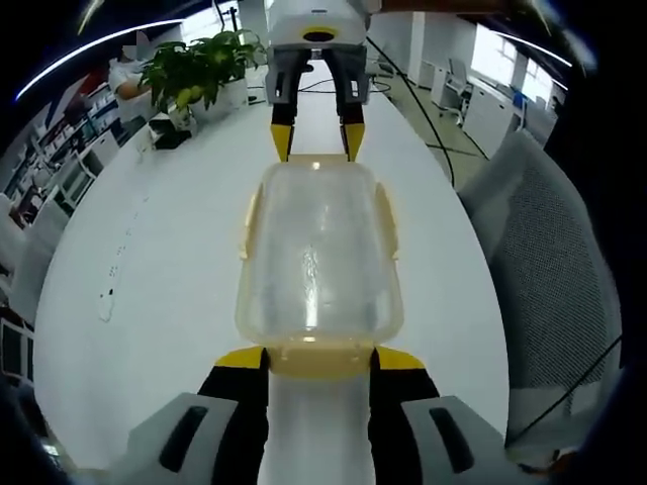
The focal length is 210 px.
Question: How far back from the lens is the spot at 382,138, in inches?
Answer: 15.6

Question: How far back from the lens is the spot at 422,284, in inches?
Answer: 8.9

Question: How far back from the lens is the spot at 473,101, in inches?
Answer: 63.2

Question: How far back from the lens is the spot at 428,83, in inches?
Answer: 116.2

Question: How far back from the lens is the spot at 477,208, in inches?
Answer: 11.2

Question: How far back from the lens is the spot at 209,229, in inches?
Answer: 11.0

